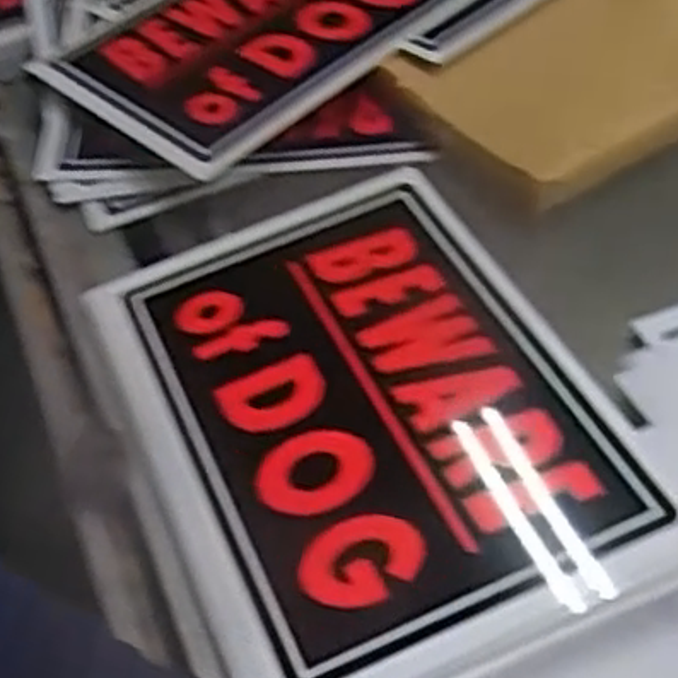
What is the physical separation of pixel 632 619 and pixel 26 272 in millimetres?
521

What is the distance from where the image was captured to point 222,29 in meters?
0.98

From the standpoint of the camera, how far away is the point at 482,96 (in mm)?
1014

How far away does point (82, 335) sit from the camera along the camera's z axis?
0.77 m

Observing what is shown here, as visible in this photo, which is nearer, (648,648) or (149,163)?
(648,648)

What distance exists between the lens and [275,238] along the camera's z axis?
2.619 ft

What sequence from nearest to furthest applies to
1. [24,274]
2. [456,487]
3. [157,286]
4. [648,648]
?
[648,648] → [456,487] → [157,286] → [24,274]

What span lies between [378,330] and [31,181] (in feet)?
1.16

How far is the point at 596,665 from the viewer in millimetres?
577

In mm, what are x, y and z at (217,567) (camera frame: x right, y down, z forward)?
(-69, 129, 631)

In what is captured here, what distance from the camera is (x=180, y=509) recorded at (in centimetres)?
66.3

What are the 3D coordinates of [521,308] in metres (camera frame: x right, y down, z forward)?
(0.119, -0.020, 0.724)

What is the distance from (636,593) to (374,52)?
49.0 centimetres

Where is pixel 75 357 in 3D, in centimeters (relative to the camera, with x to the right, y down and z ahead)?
(-18.7, 1.3, 77.5)

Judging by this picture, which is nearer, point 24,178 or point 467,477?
point 467,477

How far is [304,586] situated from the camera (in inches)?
23.76

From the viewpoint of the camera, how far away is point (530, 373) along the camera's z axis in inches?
27.43

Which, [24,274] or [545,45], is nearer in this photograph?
[24,274]

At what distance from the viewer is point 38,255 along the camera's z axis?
0.85 meters

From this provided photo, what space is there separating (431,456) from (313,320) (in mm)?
132

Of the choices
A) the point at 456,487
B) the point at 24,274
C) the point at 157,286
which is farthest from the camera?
the point at 24,274

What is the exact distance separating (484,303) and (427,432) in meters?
0.11

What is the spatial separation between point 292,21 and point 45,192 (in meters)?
0.27
